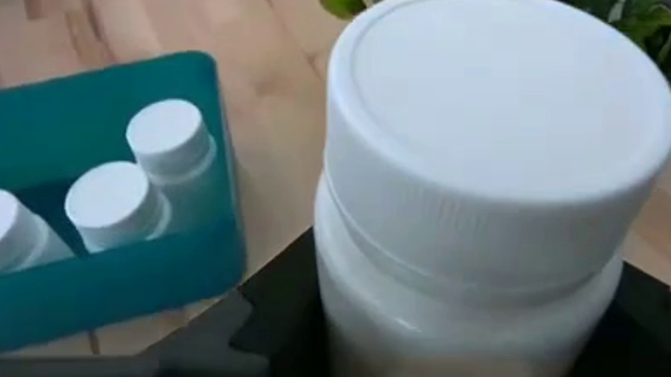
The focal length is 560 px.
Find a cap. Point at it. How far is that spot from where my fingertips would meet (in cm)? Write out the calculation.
Where the fingertips would meet: pixel (437, 244), depth ≈ 11.0 cm
Cap: pixel (502, 106), depth ≈ 5.3 cm
Forward = object depth − fingertip depth = 5.3 − 11.0 = -5.7 cm
Right of the fingertips ≈ 0.1 cm
Down from the fingertips ≈ -2.3 cm
Total distance = √(forward² + right² + down²) = √((-5.7)² + 0.1² + (-2.3)²) = 6.1 cm
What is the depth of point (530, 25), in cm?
6.2
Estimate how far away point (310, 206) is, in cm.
31.9
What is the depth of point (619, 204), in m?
0.048
